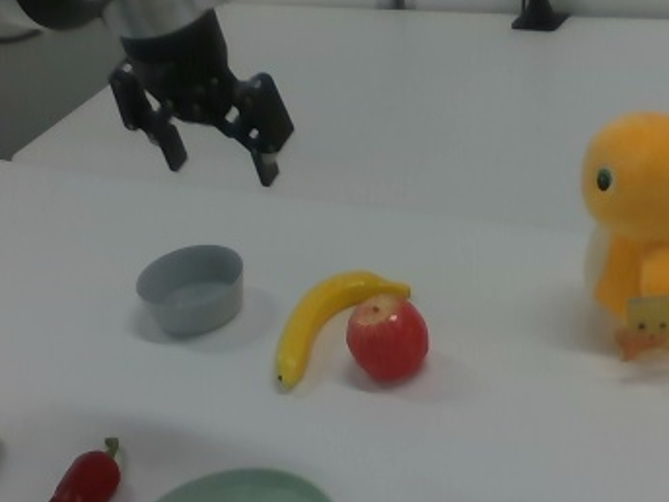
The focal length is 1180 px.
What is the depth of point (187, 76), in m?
0.894
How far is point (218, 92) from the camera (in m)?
0.918
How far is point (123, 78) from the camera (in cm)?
95.7
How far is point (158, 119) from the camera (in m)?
0.965
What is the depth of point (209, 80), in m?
0.916
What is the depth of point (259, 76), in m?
0.914
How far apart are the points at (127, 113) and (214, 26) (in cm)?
13.3
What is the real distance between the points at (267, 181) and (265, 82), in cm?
9.6
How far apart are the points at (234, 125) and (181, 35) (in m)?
0.093
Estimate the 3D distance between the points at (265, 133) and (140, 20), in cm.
13.6
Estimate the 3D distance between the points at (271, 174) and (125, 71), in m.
0.144
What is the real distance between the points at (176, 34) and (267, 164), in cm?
14.0
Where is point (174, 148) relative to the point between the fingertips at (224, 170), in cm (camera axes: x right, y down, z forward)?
-4.4, -1.9, 0.3
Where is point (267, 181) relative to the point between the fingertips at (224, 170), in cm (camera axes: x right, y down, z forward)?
3.9, 1.2, -3.0
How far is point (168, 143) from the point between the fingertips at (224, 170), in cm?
5.3
